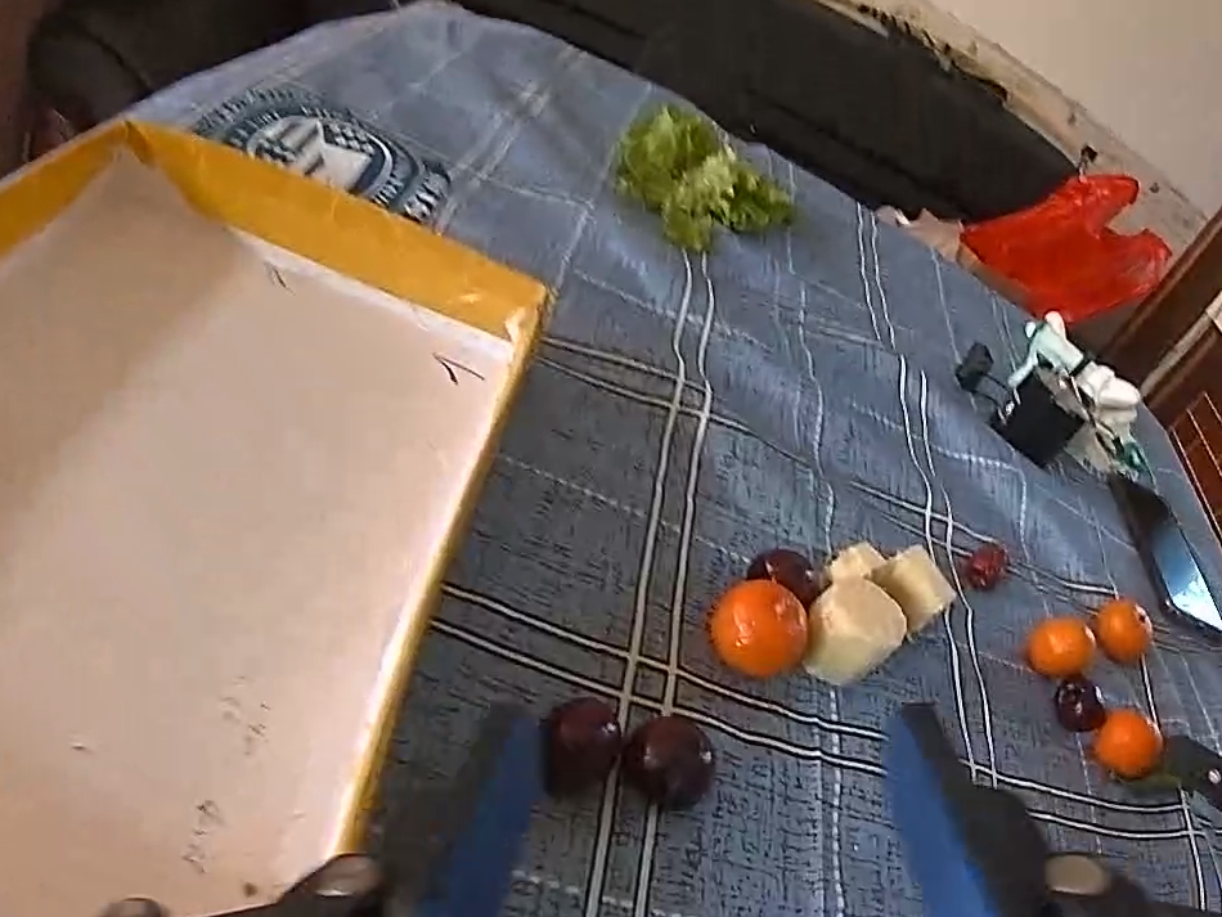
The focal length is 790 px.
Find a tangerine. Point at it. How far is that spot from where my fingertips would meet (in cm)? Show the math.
Where the fingertips would meet: at (711, 719), depth ≈ 13.1 cm
Tangerine: at (755, 625), depth ≈ 27.6 cm
Ahead = object depth − fingertip depth = 27.6 − 13.1 = 14.5 cm
Right of the fingertips ≈ 1.5 cm
Down from the fingertips ≈ 0.5 cm
Distance = √(ahead² + right² + down²) = √(14.5² + 1.5² + 0.5²) = 14.6 cm
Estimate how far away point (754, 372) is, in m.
0.426
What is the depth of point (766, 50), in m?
1.354
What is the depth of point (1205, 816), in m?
0.363
